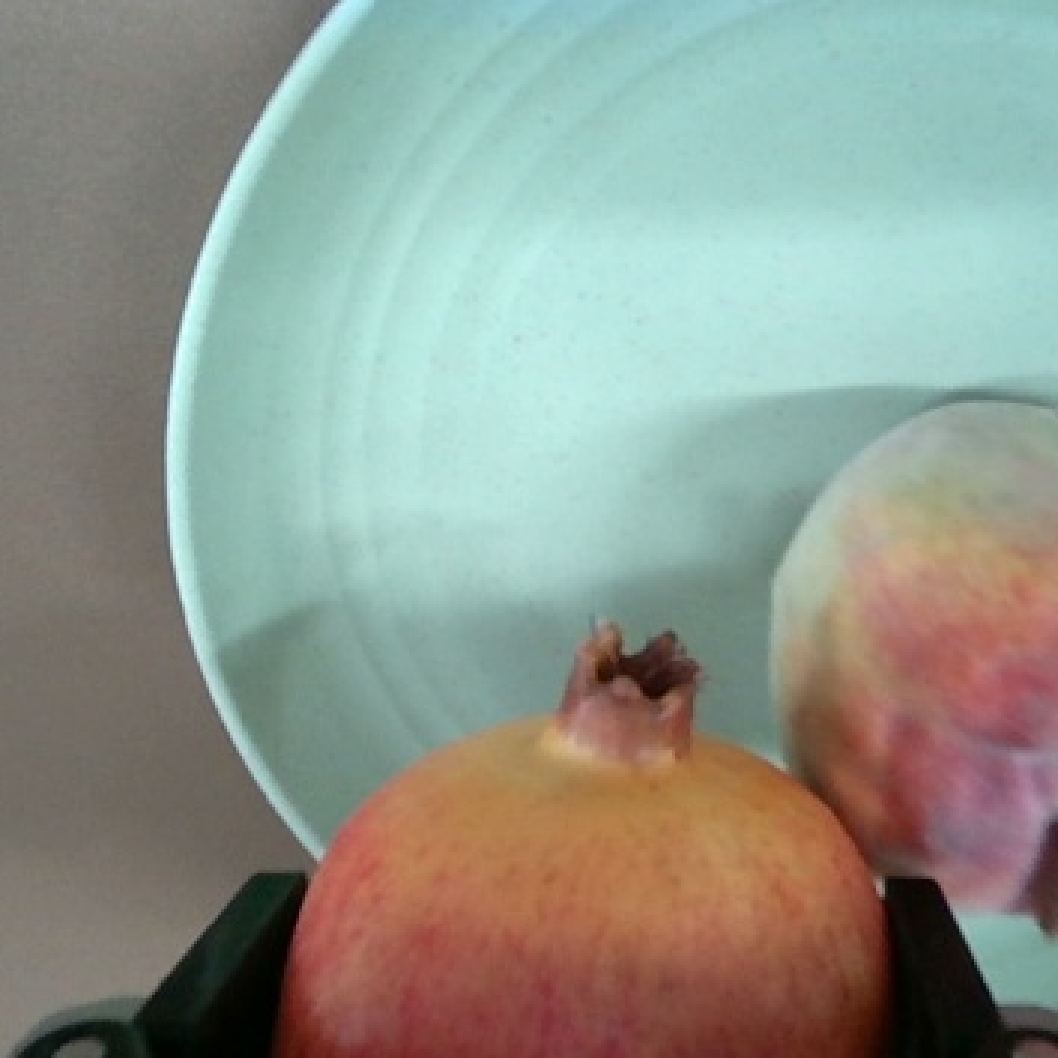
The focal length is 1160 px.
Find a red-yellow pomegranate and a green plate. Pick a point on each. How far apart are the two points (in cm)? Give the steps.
Red-yellow pomegranate: at (590, 969), depth ≈ 10.9 cm
Green plate: at (781, 112), depth ≈ 17.0 cm
Difference across the image ≈ 10.4 cm
Depth difference = 17.0 - 10.9 = 6.1 cm
Straight-line distance = √(difference across the image² + depth difference²) = √(10.4² + 6.1²) = 12.1 cm
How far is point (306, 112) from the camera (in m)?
0.147
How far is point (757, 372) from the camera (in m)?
0.187
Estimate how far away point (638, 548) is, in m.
0.198
